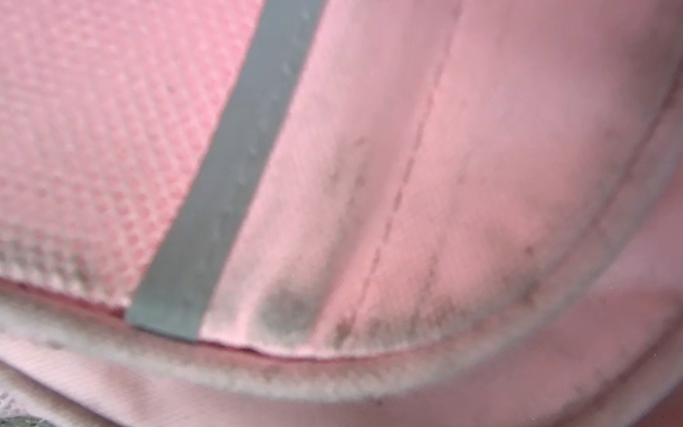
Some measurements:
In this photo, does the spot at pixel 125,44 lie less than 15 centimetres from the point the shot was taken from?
yes
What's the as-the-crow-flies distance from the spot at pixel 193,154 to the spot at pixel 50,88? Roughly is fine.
around 2 centimetres
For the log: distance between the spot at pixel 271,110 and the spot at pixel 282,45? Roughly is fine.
around 1 centimetre
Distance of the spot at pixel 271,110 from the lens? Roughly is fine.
around 6 centimetres
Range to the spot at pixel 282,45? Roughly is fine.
around 6 centimetres
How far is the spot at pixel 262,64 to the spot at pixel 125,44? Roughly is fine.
around 2 centimetres
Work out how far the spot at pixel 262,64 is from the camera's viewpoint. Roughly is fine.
around 6 centimetres
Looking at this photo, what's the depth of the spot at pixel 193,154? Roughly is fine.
around 6 centimetres
